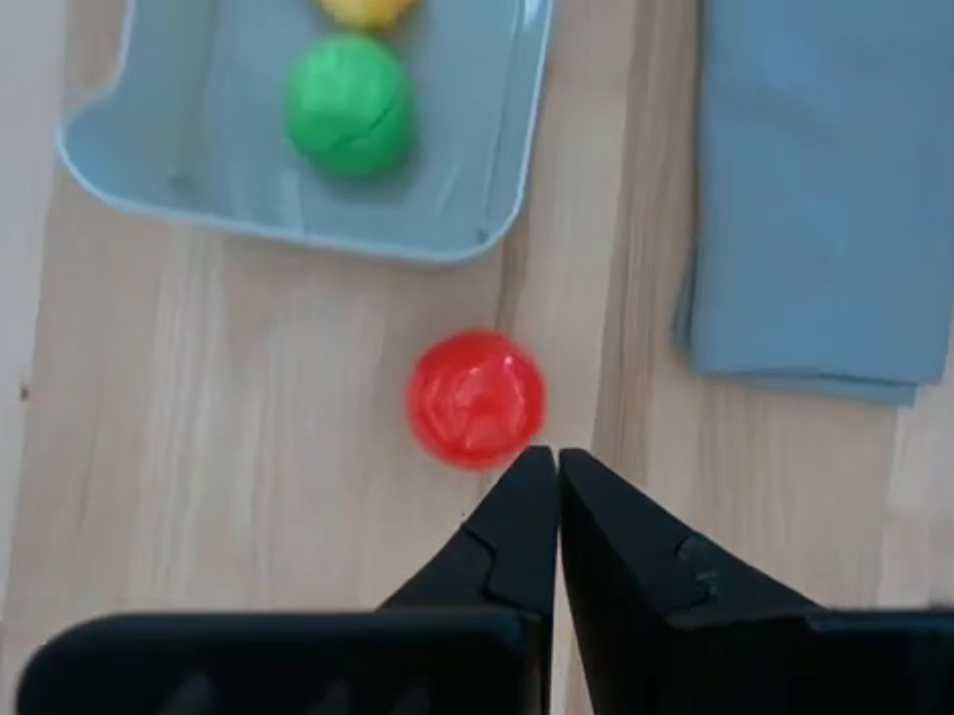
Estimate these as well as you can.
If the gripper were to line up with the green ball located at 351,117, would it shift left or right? left
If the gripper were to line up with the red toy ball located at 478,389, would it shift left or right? left
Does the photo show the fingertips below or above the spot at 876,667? above
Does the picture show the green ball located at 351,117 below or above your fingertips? above
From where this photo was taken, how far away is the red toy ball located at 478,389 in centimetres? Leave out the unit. 23.9
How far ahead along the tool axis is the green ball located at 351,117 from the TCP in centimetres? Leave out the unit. 14.8
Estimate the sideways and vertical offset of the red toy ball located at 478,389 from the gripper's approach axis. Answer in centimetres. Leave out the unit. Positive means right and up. (-2.0, -3.4)
